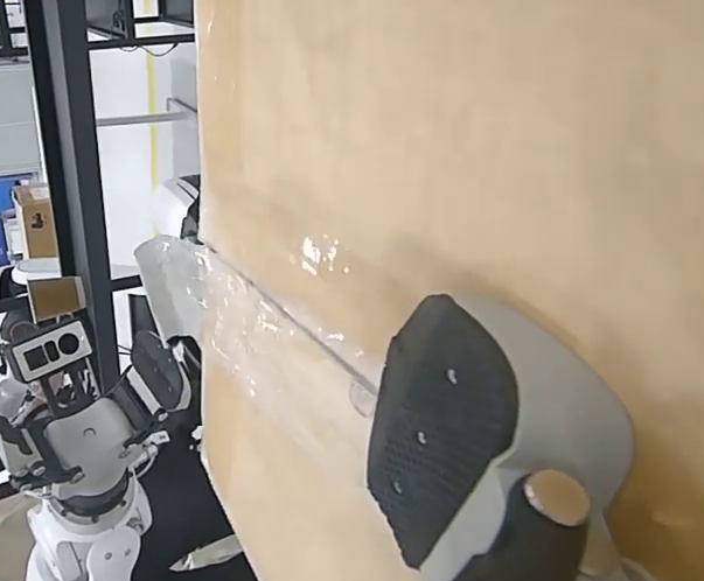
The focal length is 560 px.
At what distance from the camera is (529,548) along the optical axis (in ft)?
0.24

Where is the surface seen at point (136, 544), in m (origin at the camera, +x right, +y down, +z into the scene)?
(-0.184, 0.224, 0.464)

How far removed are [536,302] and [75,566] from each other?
0.49 m

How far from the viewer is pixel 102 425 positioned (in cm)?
36.8

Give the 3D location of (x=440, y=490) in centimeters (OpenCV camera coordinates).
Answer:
(1.2, 2.9, 8.6)

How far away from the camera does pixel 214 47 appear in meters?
0.17

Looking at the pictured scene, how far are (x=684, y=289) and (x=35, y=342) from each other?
1.384ft

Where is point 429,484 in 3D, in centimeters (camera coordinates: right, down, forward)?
(1.1, 2.9, 8.8)

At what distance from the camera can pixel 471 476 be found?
0.08m

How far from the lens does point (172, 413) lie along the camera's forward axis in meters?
0.37

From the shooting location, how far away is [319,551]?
0.19m

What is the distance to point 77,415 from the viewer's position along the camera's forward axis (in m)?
0.36

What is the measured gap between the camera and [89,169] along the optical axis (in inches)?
21.33

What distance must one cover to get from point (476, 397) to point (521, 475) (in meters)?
0.01

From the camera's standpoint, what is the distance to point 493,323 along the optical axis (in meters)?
0.09

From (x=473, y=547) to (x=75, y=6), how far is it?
0.55m
